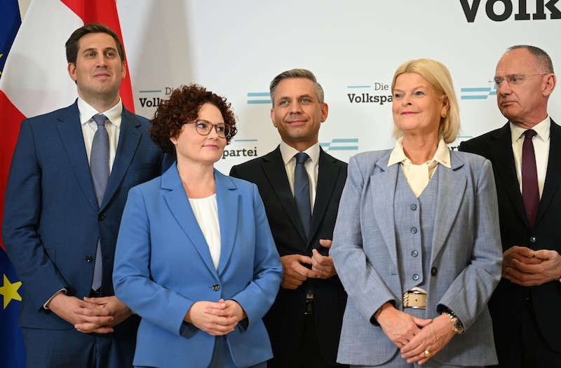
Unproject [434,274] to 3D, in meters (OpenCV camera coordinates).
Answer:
(0.60, 0.36, 2.65)

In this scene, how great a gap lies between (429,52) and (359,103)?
561mm

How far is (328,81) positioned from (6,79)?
1.95 m

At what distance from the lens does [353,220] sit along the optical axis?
2.81m

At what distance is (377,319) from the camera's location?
2.61m

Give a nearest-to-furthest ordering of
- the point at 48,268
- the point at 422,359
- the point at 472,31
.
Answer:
1. the point at 422,359
2. the point at 48,268
3. the point at 472,31

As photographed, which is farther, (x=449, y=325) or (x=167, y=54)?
(x=167, y=54)

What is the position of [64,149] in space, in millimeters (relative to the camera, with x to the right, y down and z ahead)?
(-1026, -164, 3211)

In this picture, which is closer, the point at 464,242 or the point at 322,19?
the point at 464,242

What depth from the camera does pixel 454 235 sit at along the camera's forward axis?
2.68 meters

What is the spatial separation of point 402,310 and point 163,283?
37.7 inches

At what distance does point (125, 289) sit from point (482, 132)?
2.66m

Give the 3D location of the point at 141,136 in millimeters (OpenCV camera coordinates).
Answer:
(-696, -238, 3371)

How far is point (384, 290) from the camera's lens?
259 cm

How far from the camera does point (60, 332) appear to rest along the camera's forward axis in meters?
3.07

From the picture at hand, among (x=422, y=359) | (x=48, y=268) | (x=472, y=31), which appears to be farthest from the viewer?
(x=472, y=31)

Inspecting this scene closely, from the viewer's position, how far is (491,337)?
2.72 m

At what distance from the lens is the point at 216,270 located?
8.93 feet

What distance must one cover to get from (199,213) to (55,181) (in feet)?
2.61

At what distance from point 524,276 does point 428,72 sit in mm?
1133

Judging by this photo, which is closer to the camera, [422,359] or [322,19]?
[422,359]

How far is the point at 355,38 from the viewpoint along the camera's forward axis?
14.3 feet

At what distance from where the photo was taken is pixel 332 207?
11.1 feet
